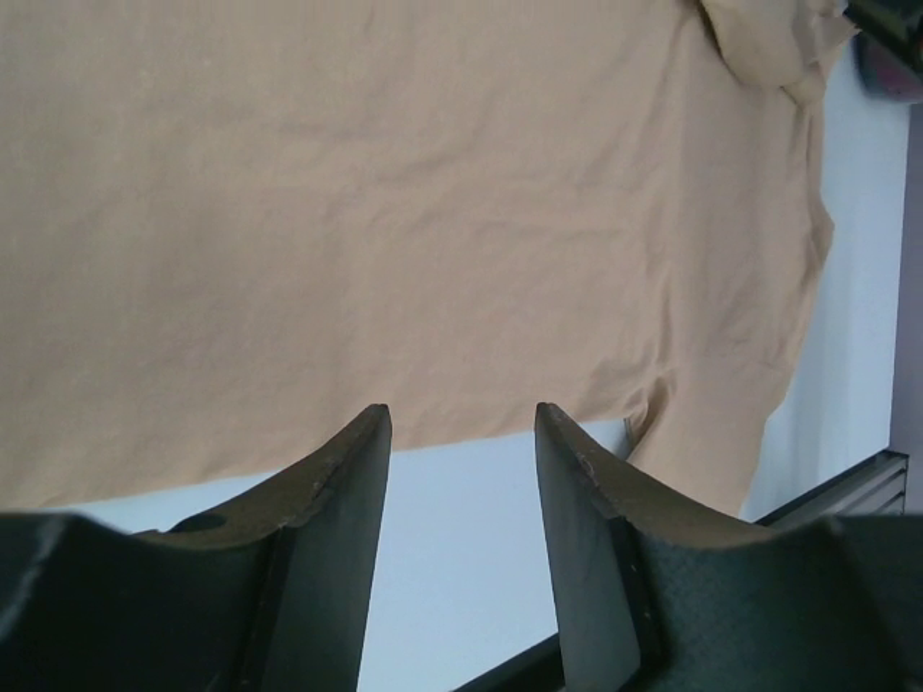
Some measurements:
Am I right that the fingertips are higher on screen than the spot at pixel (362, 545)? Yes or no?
yes
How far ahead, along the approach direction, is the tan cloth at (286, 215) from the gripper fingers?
roughly 99 millimeters
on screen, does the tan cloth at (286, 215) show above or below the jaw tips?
above
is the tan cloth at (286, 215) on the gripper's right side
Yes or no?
no
